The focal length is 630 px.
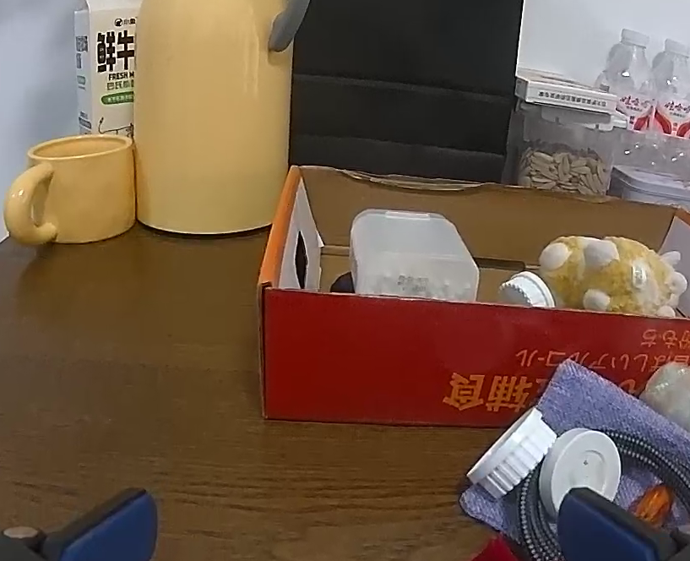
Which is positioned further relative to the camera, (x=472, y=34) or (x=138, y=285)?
(x=472, y=34)

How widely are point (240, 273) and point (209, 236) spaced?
0.081m

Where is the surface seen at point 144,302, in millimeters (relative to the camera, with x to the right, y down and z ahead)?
(-136, 14, 414)

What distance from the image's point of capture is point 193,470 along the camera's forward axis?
265 mm

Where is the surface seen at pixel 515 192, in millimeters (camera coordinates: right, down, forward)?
(134, -71, 484)

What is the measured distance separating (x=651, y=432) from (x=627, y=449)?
0.015m

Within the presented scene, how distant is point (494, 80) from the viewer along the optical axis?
610 millimetres

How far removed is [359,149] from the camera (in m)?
0.646

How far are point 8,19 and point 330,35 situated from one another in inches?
17.43

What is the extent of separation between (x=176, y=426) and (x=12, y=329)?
0.528 ft

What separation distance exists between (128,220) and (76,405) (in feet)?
0.866

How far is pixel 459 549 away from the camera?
230 mm

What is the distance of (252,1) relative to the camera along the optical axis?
0.468 meters

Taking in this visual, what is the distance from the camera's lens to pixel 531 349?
0.925ft

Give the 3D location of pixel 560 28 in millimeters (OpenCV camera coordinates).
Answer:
(256, -309, 690)

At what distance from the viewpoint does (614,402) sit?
0.262 metres

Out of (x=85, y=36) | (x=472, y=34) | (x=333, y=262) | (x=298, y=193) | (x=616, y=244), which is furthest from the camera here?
(x=472, y=34)

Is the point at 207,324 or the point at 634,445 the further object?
the point at 207,324

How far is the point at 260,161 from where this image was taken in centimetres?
52.7

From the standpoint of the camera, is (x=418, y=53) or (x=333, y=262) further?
(x=418, y=53)

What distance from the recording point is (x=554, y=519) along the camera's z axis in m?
0.231

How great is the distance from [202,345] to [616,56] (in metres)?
0.611

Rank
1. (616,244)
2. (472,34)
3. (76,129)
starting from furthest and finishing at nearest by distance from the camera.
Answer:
(76,129), (472,34), (616,244)
